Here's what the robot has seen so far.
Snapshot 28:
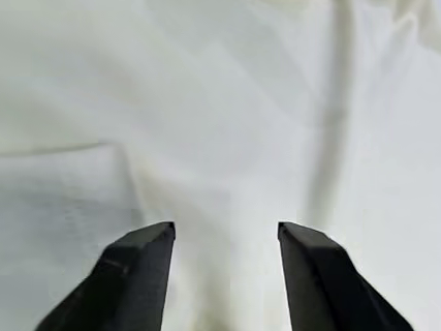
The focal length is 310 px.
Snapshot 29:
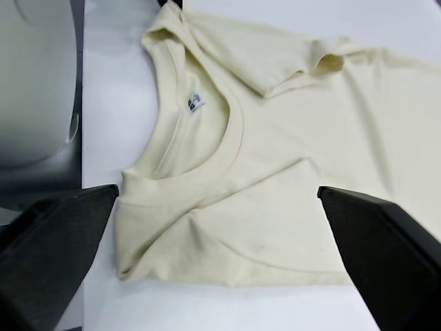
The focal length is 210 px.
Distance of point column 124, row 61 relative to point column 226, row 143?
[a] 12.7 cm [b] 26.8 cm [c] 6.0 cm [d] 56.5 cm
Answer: [a]
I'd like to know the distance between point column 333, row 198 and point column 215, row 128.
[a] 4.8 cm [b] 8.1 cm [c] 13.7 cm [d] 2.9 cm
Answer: [c]
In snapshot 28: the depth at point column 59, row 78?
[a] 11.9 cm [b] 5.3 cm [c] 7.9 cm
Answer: [a]
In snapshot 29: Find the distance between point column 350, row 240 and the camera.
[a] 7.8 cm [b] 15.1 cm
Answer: [a]
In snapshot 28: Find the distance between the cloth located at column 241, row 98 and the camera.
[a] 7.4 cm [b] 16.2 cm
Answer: [b]
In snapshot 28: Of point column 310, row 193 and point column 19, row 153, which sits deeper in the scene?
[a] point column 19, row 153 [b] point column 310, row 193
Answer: [b]
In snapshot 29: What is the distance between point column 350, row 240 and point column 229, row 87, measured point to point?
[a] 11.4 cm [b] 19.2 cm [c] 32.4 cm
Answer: [b]
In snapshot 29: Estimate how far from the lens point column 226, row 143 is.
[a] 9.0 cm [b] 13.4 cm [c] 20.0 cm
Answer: [c]
